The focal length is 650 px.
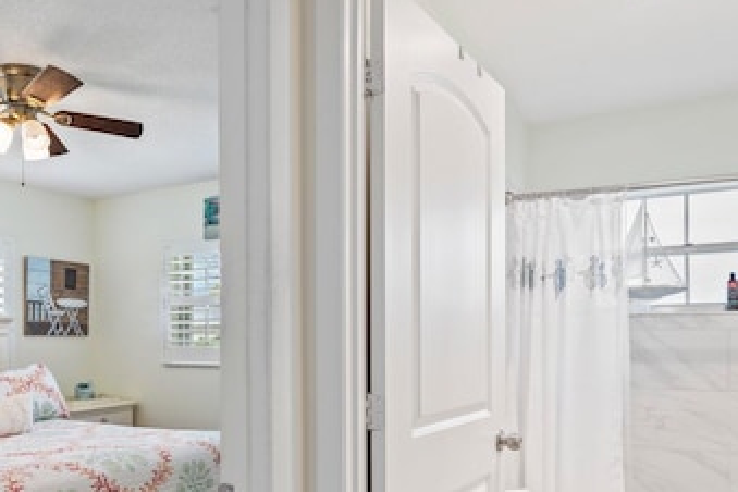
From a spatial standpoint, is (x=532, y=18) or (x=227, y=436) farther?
(x=532, y=18)

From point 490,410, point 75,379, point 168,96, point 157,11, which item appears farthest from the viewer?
point 75,379

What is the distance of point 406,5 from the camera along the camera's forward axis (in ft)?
5.34

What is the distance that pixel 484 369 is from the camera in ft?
6.30

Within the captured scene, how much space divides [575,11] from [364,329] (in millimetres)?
1471

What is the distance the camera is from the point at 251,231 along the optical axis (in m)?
1.28

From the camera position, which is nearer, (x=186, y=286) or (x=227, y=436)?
(x=227, y=436)

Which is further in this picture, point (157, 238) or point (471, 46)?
point (157, 238)

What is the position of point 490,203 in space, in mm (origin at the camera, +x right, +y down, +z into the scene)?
(352, -116, 2061)

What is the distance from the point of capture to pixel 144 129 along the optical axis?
3530 mm

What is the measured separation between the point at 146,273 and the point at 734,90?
3791 mm

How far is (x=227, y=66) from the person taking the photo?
1.33 meters

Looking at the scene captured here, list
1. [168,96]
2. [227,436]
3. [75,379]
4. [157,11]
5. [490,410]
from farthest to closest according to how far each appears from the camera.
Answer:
[75,379] > [168,96] > [157,11] > [490,410] > [227,436]

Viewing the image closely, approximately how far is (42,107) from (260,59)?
5.95 ft

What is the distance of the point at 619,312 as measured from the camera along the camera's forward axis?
108 inches

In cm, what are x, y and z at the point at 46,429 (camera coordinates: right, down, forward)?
(-178, 101, 332)

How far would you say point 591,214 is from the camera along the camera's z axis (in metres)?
2.81

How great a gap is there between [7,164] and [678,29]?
12.0 feet

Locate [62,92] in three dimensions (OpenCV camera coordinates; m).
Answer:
(-1.21, -0.60, 2.53)

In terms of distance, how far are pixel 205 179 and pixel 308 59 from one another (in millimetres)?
3461

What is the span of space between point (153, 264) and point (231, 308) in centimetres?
386

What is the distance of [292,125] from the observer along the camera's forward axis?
4.49 ft

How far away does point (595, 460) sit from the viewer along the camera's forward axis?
8.73ft
